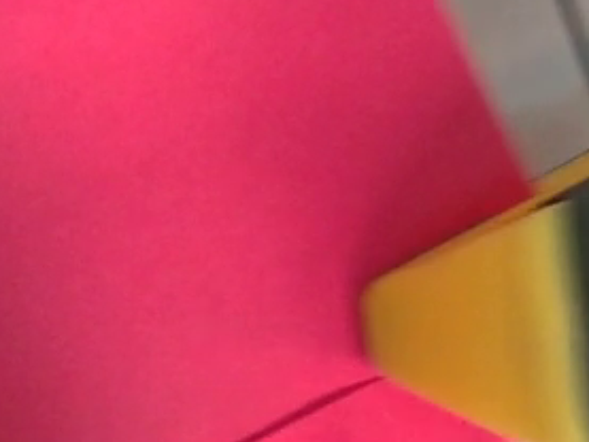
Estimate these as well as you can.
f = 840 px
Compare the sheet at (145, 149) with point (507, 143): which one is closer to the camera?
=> sheet at (145, 149)
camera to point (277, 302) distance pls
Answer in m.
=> 0.153
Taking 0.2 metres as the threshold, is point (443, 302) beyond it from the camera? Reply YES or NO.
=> NO.
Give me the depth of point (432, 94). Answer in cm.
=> 17.8
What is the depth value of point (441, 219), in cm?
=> 17.4
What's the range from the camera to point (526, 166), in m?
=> 0.189
